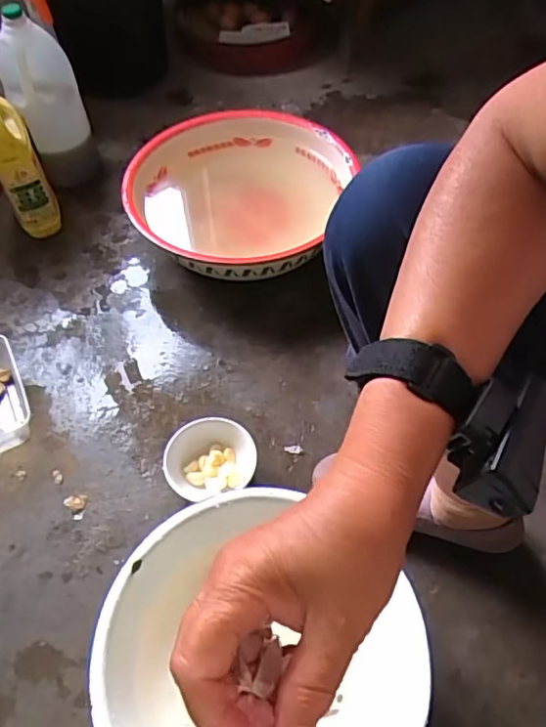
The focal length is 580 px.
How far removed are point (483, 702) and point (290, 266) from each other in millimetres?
580

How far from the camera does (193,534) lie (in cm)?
60.4

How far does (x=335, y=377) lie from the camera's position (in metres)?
0.79

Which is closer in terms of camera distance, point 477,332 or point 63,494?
point 477,332

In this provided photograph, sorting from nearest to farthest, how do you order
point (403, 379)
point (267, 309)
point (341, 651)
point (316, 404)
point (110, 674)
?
point (341, 651) → point (403, 379) → point (110, 674) → point (316, 404) → point (267, 309)

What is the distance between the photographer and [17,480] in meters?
0.72

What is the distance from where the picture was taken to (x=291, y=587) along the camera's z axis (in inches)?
8.90

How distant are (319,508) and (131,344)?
636 millimetres

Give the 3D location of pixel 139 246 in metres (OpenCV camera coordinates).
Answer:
(-0.222, -0.194, 0.959)

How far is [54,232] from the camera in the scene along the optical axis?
0.96m

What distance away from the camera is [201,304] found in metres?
0.88

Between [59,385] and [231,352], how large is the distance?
24.4 cm

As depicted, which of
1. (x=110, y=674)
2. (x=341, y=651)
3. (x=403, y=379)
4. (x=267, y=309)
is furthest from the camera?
(x=267, y=309)

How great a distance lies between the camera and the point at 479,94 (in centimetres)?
119.2

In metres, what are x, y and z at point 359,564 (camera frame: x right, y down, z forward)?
(0.035, 0.080, 0.231)

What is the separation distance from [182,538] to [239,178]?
62.7 cm

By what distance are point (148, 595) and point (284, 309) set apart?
1.464 feet

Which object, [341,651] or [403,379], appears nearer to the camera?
[341,651]

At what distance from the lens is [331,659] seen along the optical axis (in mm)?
225

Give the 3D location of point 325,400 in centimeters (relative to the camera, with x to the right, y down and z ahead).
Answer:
(7.0, 4.9, 77.4)

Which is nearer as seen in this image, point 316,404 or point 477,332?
point 477,332

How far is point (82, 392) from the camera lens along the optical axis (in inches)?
31.27

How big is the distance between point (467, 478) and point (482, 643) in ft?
1.44
